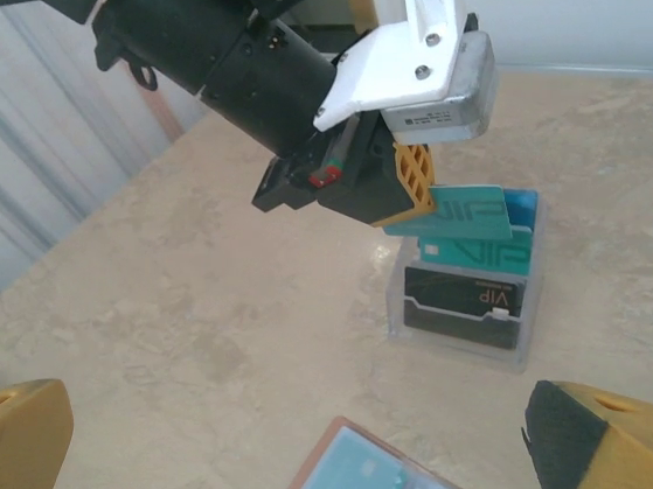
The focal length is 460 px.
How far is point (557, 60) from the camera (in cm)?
64.8
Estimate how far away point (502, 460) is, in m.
0.304
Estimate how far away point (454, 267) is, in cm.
35.6
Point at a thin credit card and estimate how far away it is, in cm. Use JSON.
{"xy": [474, 297], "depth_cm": 34.7}
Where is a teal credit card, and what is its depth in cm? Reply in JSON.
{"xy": [358, 481], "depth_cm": 31.8}
